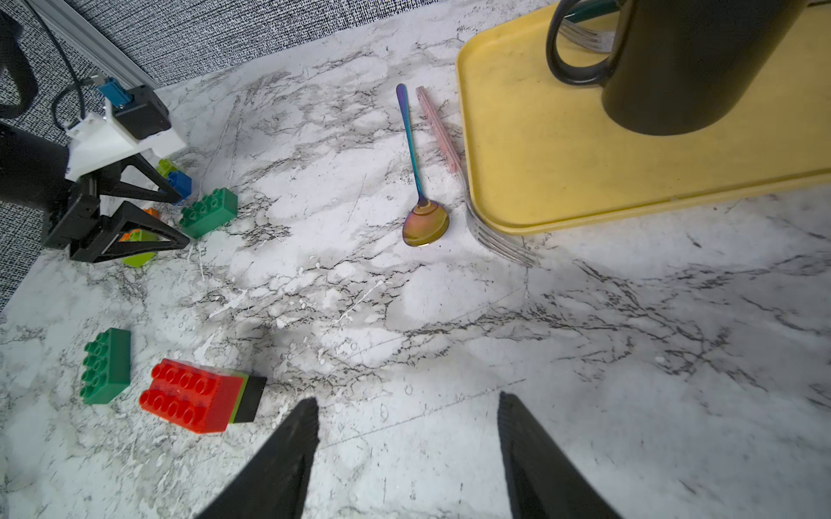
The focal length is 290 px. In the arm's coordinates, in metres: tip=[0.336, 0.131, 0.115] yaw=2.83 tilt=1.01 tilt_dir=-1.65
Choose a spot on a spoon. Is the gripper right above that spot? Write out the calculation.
Spoon: at (428, 219)
Spot straight below the gripper: (464, 420)
Gap right in the image ≈ -0.014 m
Gap up in the image ≈ 0.134 m
Image right, in the arm's axes = (cos(yaw), sin(yaw)) = (cos(2.83), sin(2.83)) = (-0.952, 0.307)
Image up, in the arm's axes = (-sin(yaw), cos(yaw)) = (-0.307, -0.952)
Move = gap right × image right + gap up × image up = -0.014 × (-0.952, 0.307) + 0.134 × (-0.307, -0.952) = (-0.028, -0.132) m
Goal = tip + move = (0.336, 0.131) + (-0.028, -0.132) = (0.308, -0.001) m
Length of the move = √((-0.028)² + (-0.132)²) = 0.135 m
Lined up (within 0.02 m)? 0.135 ≥ 0.02, so no
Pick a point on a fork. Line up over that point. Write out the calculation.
Fork: at (491, 238)
Spot straight below the gripper: (464, 420)
Gap right in the image ≈ 0.033 m
Gap up in the image ≈ 0.107 m
Image right, in the arm's axes = (cos(yaw), sin(yaw)) = (cos(2.83), sin(2.83)) = (-0.952, 0.307)
Image up, in the arm's axes = (-sin(yaw), cos(yaw)) = (-0.307, -0.952)
Move = gap right × image right + gap up × image up = 0.033 × (-0.952, 0.307) + 0.107 × (-0.307, -0.952) = (-0.064, -0.092) m
Goal = tip + move = (0.336, 0.131) + (-0.064, -0.092) = (0.272, 0.039) m
Length of the move = √((-0.064)² + (-0.092)²) = 0.112 m
Already lined up (within 0.02 m)? 0.112 ≥ 0.02, so no
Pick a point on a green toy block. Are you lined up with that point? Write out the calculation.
Green toy block: at (105, 377)
Spot straight below the gripper: (464, 420)
Gap right in the image ≈ -0.348 m
Gap up in the image ≈ 0.034 m
Image right, in the arm's axes = (cos(yaw), sin(yaw)) = (cos(2.83), sin(2.83)) = (-0.952, 0.307)
Image up, in the arm's axes = (-sin(yaw), cos(yaw)) = (-0.307, -0.952)
Move = gap right × image right + gap up × image up = -0.348 × (-0.952, 0.307) + 0.034 × (-0.307, -0.952) = (0.321, -0.139) m
Goal = tip + move = (0.336, 0.131) + (0.321, -0.139) = (0.657, -0.008) m
Length of the move = √(0.321² + (-0.139)²) = 0.350 m
Lined up (within 0.02 m)? 0.350 ≥ 0.02, so no
